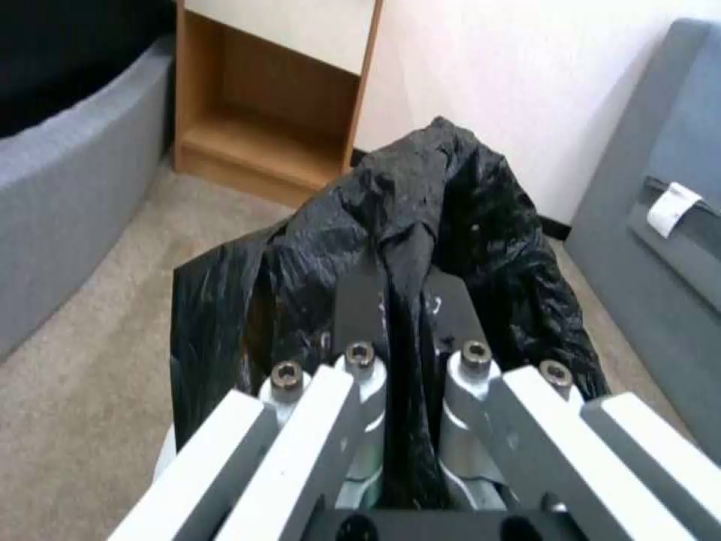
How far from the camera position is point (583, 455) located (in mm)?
63

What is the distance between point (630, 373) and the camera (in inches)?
34.39

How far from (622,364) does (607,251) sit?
0.300 meters

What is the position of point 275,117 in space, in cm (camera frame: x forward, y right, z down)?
(109.2, -25.4, -33.6)

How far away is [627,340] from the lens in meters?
0.962

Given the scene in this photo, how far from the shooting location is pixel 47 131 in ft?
1.545

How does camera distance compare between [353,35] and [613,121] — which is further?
[613,121]

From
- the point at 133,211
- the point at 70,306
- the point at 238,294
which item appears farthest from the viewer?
the point at 133,211

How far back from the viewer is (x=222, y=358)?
0.474ft

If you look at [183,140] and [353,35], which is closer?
[353,35]

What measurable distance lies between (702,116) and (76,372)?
1.450 m

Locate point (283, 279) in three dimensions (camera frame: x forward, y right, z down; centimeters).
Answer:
(13.7, -2.9, 0.3)

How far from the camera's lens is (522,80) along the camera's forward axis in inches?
43.63

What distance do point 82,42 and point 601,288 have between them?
1295 mm

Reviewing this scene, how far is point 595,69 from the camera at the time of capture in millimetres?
1096

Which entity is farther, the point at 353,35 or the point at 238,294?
the point at 353,35

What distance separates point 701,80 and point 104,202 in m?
1.393

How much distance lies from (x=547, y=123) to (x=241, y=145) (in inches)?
36.59

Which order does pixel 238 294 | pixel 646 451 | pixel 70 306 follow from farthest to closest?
1. pixel 70 306
2. pixel 238 294
3. pixel 646 451

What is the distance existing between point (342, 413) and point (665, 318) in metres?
1.073

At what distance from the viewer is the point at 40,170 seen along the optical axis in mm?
439

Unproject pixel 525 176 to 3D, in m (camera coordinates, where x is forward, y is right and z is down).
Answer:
(1.224, 0.552, -0.228)

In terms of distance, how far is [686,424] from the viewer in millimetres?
784
